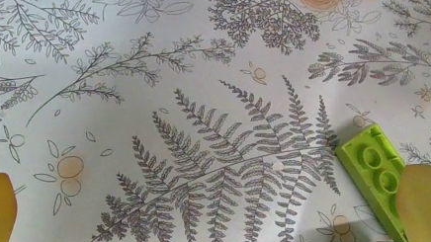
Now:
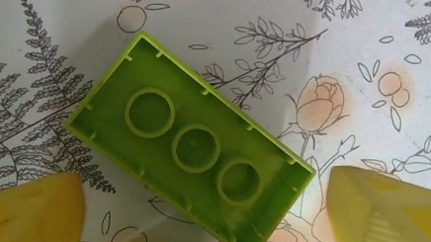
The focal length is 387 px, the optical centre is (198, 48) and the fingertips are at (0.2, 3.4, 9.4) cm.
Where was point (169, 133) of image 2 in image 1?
[379, 170]
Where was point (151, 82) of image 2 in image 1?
[373, 145]
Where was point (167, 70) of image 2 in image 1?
[378, 145]
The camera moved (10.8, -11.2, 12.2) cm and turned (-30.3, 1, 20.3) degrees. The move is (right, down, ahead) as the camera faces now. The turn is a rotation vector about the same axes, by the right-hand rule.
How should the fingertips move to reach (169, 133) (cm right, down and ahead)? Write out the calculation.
Same point in image 1: (379, 170)
Lens distortion: small
With the camera's turn undone = (379, 170) rotated by (30.3, -1, -20.3) degrees = (369, -107)
Parallax in y = -107 − 133 = -240 px
Pixels from centre = -107 − 48 = -155 px
Depth = (focal length × move down − pixels from centre × move ahead) ÷ parallax = (387 × (-11.2) − (-155) × 12.2) ÷ (-240) = (-4334.4 − (-1891)) ÷ (-240) = -2443.4 ÷ (-240) = 10.2 cm
Right of the camera = (x − centre x) × depth ÷ focal length = (169 − 198) × 10.2 ÷ 387 = -0.8 cm
Down from the camera = (y − centre y) × depth ÷ focal length = (133 − 48) × 10.2 ÷ 387 = 2.2 cm
Offset = (right, down, depth) − fingertips = (-0.8, 2.2, 10.2) − (0.2, 3.4, 9.4) = (-1.0, -1.2, 0.8) cm
Is that point where the fingertips would close? maybe
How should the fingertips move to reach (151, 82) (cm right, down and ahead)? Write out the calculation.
Same point in image 1: (373, 145)
Lens distortion: small
With the camera's turn undone = (373, 145) rotated by (30.3, -1, -20.3) degrees = (360, -131)
Parallax in y = -131 − 82 = -213 px
Pixels from centre = -131 − 48 = -179 px
Depth = (focal length × move down − pixels from centre × move ahead) ÷ parallax = (387 × (-11.2) − (-179) × 12.2) ÷ (-213) = (-4334.4 − (-2183.8)) ÷ (-213) = -2150.6 ÷ (-213) = 10.1 cm
Right of the camera = (x − centre x) × depth ÷ focal length = (151 − 198) × 10.1 ÷ 387 = -1.2 cm
Down from the camera = (y − centre y) × depth ÷ focal length = (82 − 48) × 10.1 ÷ 387 = 0.9 cm
Offset = (right, down, depth) − fingertips = (-1.2, 0.9, 10.1) − (0.2, 3.4, 9.4) = (-1.4, -2.5, 0.7) cm
Is that point where the fingertips would close? no
